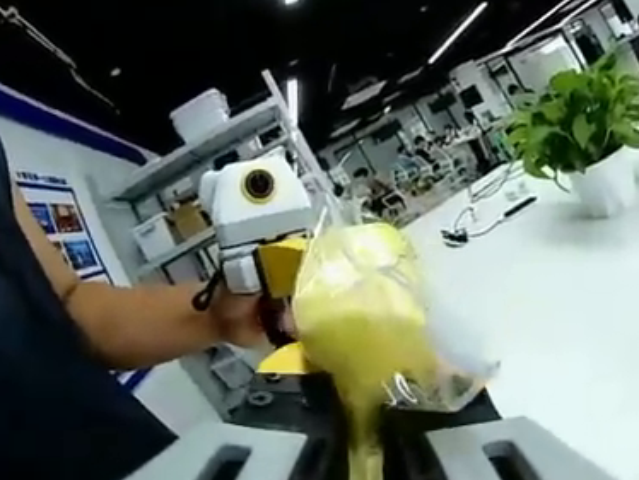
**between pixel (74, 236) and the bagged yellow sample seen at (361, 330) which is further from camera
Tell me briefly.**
Pixel (74, 236), by depth.

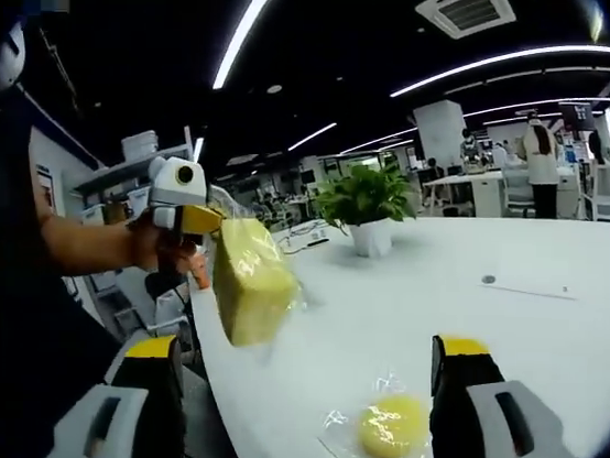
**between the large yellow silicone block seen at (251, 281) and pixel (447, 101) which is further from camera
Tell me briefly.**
Pixel (447, 101), by depth.

